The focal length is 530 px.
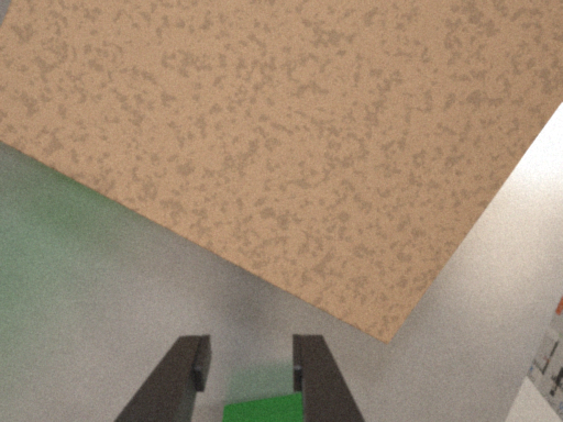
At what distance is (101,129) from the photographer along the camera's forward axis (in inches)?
9.47

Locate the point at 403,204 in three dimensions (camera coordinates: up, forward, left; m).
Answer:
(0.003, 0.254, -0.059)

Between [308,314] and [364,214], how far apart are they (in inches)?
2.96

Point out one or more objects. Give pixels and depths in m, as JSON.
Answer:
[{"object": "box", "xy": [290, 126], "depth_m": 0.242}]

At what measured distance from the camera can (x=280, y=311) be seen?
0.973ft

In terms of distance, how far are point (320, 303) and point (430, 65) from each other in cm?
12.6

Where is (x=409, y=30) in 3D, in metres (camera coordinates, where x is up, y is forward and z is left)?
(0.079, 0.231, -0.056)

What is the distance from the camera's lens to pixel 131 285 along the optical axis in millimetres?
290

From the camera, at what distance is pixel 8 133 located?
0.240 meters

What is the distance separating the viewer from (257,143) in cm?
24.4

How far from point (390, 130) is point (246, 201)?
75 millimetres

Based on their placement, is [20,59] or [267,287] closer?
[20,59]

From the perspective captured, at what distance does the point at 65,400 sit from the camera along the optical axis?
310mm

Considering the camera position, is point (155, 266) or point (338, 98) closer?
point (338, 98)

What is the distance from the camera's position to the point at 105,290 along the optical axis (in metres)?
0.290

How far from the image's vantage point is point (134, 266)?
0.940 ft

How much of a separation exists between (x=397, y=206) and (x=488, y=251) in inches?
2.80

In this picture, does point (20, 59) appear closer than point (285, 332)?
Yes
